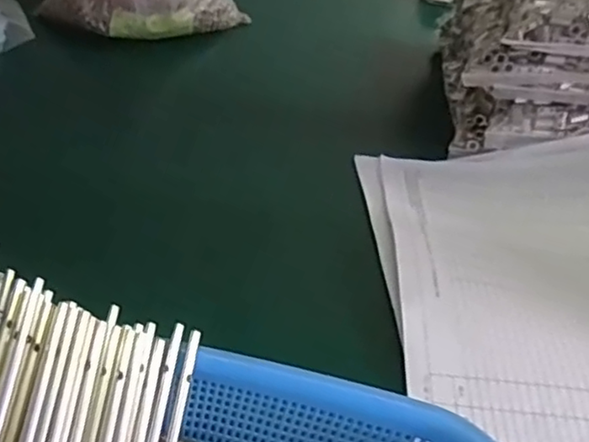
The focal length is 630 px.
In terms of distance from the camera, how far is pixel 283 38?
0.741 meters

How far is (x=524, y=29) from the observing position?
545 millimetres

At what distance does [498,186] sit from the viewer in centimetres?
58.2

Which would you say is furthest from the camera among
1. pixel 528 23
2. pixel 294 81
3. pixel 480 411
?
pixel 294 81

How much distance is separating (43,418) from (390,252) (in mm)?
296

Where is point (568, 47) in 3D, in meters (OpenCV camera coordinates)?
(0.200, -0.132, 0.547)

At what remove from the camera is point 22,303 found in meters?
0.312

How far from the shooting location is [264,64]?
73.1cm

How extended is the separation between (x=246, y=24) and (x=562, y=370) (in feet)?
1.602

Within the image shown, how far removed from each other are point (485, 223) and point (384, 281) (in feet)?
0.405

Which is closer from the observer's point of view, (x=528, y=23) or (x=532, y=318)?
(x=532, y=318)

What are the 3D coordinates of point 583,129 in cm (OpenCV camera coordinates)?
(22.9, -7.5, 59.3)

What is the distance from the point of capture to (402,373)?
43.4 cm

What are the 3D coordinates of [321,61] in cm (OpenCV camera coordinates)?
(2.4, -18.0, 74.2)

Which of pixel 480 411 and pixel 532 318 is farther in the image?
pixel 532 318

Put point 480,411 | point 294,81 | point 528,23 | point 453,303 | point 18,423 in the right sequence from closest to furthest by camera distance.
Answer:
1. point 18,423
2. point 480,411
3. point 453,303
4. point 528,23
5. point 294,81

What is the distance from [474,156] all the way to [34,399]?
44.1 cm

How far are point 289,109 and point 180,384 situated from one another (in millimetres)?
459

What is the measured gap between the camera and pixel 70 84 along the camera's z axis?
2.235 feet

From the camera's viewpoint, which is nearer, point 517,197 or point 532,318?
point 532,318

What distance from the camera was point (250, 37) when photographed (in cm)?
73.7

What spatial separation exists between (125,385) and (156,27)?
1.507ft

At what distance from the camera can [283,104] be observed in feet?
2.381
